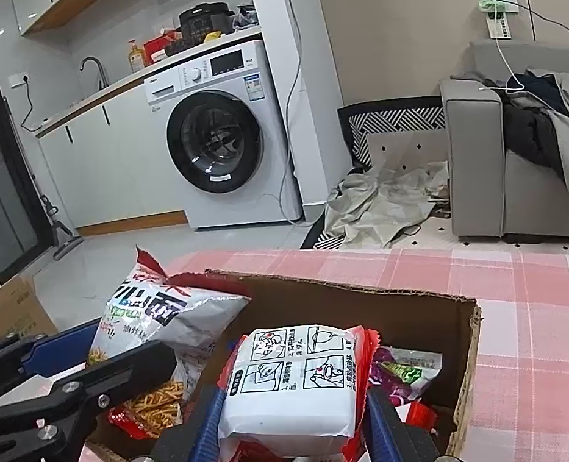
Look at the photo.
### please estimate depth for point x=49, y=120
Maybe 7.2ft.

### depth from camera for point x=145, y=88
Point x=145, y=88 sits about 5.6ft away.

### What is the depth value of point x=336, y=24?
Depth: 5.9ft.

